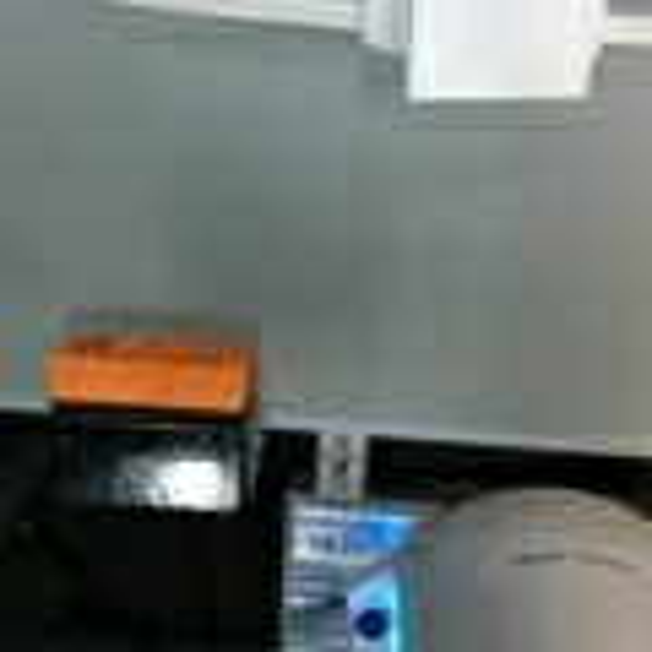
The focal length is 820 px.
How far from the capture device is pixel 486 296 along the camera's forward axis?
241 millimetres

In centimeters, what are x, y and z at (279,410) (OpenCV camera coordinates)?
(-2.3, 1.9, 26.0)

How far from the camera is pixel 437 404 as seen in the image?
0.257 meters

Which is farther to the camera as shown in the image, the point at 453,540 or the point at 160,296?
the point at 453,540

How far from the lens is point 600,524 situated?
37.2cm

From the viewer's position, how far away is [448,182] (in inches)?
8.99

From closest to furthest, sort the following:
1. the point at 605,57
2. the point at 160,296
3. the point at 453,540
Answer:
the point at 605,57 < the point at 160,296 < the point at 453,540

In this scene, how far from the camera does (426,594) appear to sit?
0.371 m

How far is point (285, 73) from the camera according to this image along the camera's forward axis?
21.9cm

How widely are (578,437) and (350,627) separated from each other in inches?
8.15

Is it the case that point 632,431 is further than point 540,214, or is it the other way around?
point 632,431

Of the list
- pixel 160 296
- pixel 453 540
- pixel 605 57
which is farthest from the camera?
pixel 453 540

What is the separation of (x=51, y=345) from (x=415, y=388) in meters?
0.112

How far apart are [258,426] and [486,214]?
0.317 feet

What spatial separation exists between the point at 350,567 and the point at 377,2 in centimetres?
28.5

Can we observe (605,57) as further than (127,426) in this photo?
No

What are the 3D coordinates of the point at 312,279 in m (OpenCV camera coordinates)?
(-0.012, -0.021, 0.241)

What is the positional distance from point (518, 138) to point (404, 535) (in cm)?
23.2

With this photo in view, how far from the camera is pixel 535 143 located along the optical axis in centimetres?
22.4

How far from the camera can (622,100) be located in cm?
21.9

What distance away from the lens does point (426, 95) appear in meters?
0.194

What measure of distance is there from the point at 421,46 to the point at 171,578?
686 mm

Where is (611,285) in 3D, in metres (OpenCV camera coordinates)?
(0.075, -0.019, 0.238)
